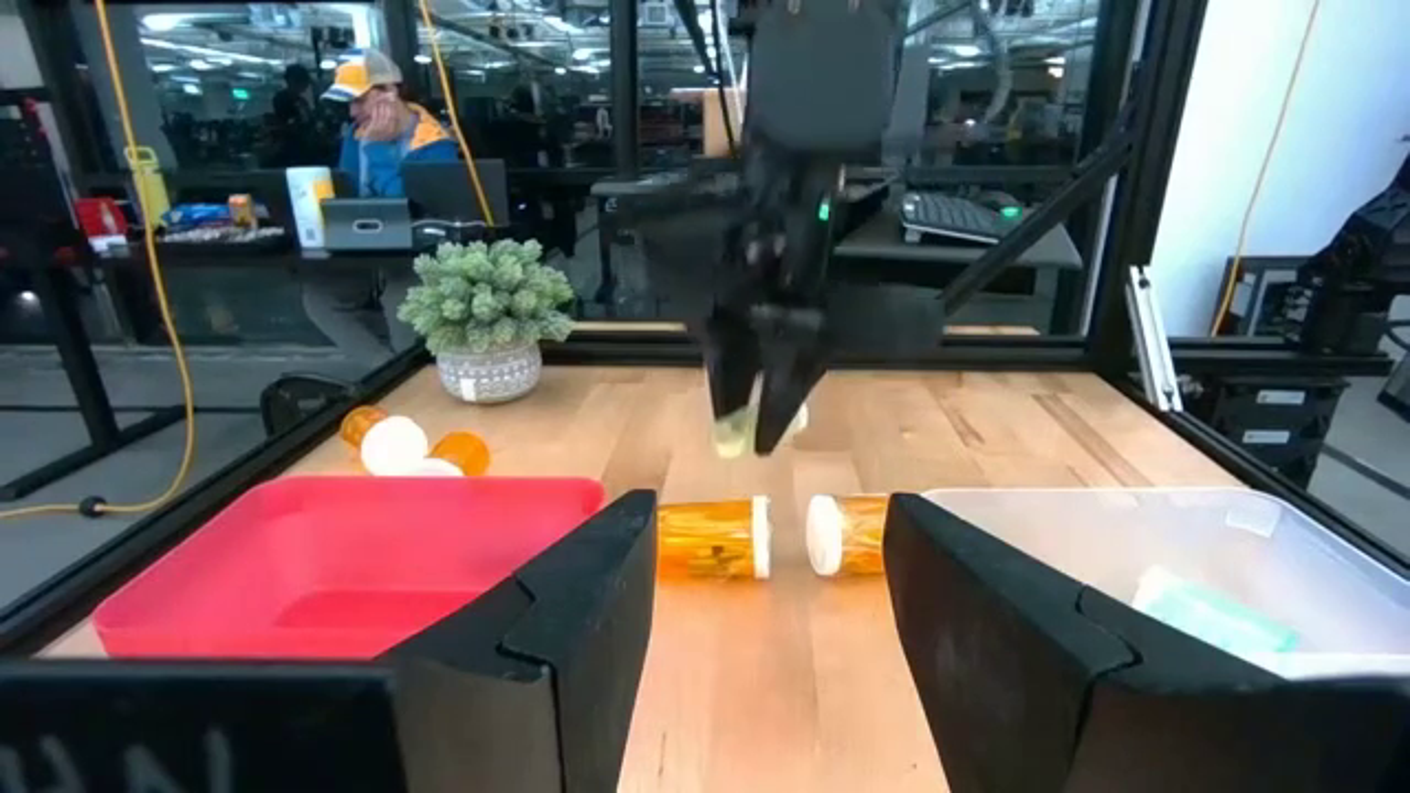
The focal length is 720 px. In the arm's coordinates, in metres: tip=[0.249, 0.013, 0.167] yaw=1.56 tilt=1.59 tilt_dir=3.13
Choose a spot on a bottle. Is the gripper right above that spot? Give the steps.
Bottle: pixel (712, 536)
Where the gripper would land: below the image
Offset right in the image: about -0.008 m
Offset up in the image: about 0.260 m
Image right, in the arm's axes = (cos(yaw), sin(yaw)) = (cos(1.56), sin(1.56)) = (0.011, 1.000)
Image up, in the arm's axes = (-sin(yaw), cos(yaw)) = (-1.000, 0.011)
Move = offset right * image right + offset up * image up = -0.008 * (0.011, 1.000) + 0.260 * (-1.000, 0.011) = (-0.260, -0.005) m
New position = tip + move = (0.249, 0.013) + (-0.260, -0.005) = (-0.011, 0.008) m
Length of the move = sqrt((-0.260)^2 + (-0.005)^2) = 0.260 m
Lined up (within 0.02 m)? 0.260 >= 0.02, so no
